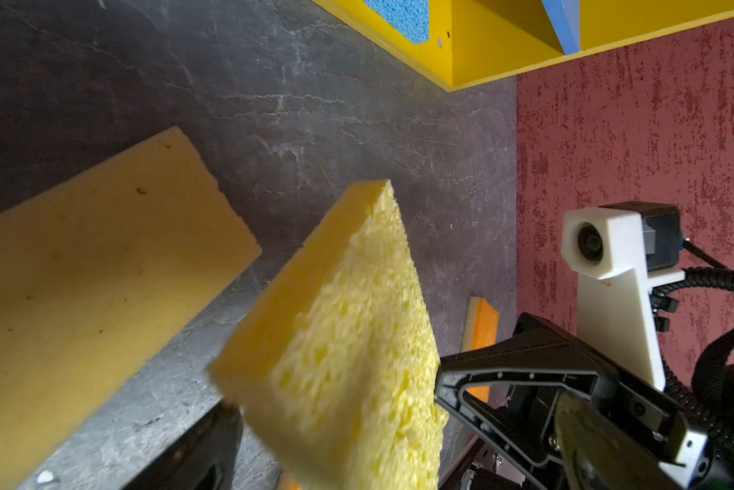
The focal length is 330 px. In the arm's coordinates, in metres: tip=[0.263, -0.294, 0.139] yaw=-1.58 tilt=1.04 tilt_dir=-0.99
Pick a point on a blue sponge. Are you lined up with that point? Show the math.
Blue sponge: pixel (404, 11)
Going straight down, the gripper lands at: (188, 337)
Gap right in the picture ≈ 0.150 m
Gap up in the picture ≈ 0.226 m
Picture right, in the arm's axes = (cos(yaw), sin(yaw)) = (cos(-1.58), sin(-1.58)) = (-0.009, -1.000)
Picture up, in the arm's axes = (-sin(yaw), cos(yaw)) = (1.000, -0.009)
Move = gap right × picture right + gap up × picture up = 0.150 × (-0.009, -1.000) + 0.226 × (1.000, -0.009) = (0.225, -0.152) m
Target = tip + move = (0.263, -0.294) + (0.225, -0.152) = (0.488, -0.446) m
Distance to move = √(0.225² + (-0.152)²) = 0.272 m
Lined up (within 0.02 m)? 0.272 ≥ 0.02, so no
